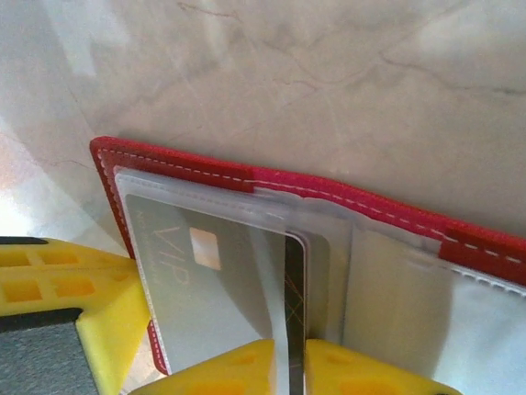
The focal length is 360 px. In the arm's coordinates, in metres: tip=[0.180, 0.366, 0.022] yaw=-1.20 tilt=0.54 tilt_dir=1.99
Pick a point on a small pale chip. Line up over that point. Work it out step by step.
Small pale chip: at (207, 249)
Going straight down, the gripper lands at: (295, 350)
Offset right in the picture ≈ -0.026 m
Offset up in the picture ≈ 0.024 m
Picture right, in the arm's axes = (cos(yaw), sin(yaw)) = (cos(-1.20), sin(-1.20)) = (0.362, -0.932)
Picture up, in the arm's axes = (-sin(yaw), cos(yaw)) = (0.932, 0.362)
Move = offset right × picture right + offset up × picture up = -0.026 × (0.362, -0.932) + 0.024 × (0.932, 0.362) = (0.013, 0.033) m
New position = tip + move = (0.180, 0.366) + (0.013, 0.033) = (0.193, 0.399) m
Length of the move = √(0.013² + 0.033²) = 0.035 m
Lined up already (within 0.02 m)? 0.035 ≥ 0.02, so no
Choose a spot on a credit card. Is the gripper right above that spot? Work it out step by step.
Credit card: at (216, 286)
Going straight down, the gripper lands at: (295, 350)
Offset right in the picture ≈ -0.024 m
Offset up in the picture ≈ 0.013 m
Picture right, in the arm's axes = (cos(yaw), sin(yaw)) = (cos(-1.20), sin(-1.20)) = (0.362, -0.932)
Picture up, in the arm's axes = (-sin(yaw), cos(yaw)) = (0.932, 0.362)
Move = offset right × picture right + offset up × picture up = -0.024 × (0.362, -0.932) + 0.013 × (0.932, 0.362) = (0.003, 0.027) m
New position = tip + move = (0.180, 0.366) + (0.003, 0.027) = (0.183, 0.393) m
Length of the move = √(0.003² + 0.027²) = 0.027 m
Lined up (within 0.02 m)? 0.027 ≥ 0.02, so no
